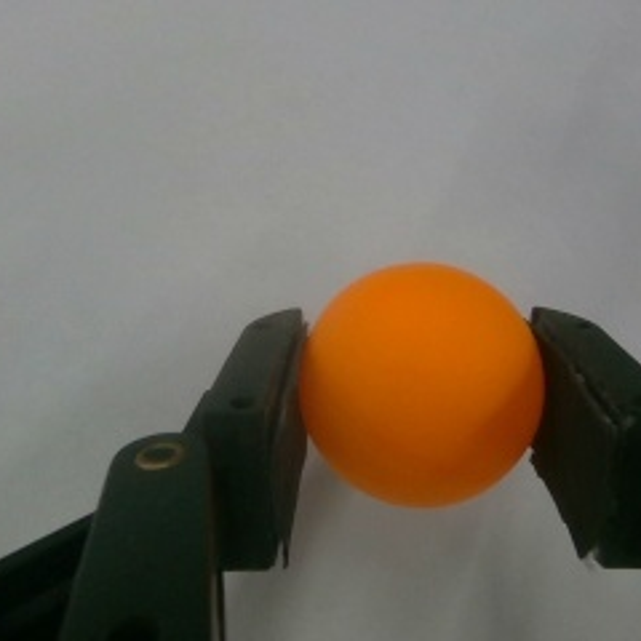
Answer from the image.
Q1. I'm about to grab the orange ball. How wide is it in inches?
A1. 1.3 inches.

